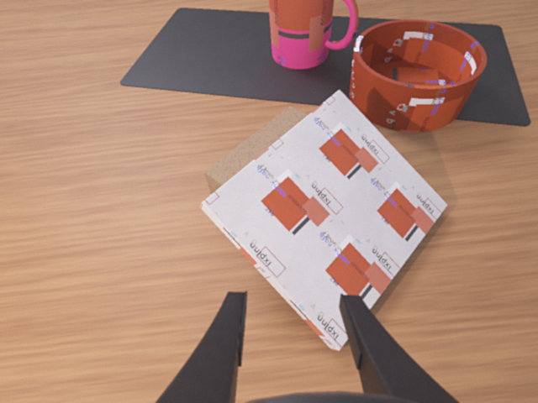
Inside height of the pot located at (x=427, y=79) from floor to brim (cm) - 4.9 cm
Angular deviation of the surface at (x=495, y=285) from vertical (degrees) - 90 degrees
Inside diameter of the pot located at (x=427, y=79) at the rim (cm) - 12.1 cm
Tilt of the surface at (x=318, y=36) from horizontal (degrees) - 88 degrees
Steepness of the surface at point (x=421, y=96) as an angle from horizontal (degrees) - 88 degrees
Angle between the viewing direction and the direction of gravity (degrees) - 36 degrees
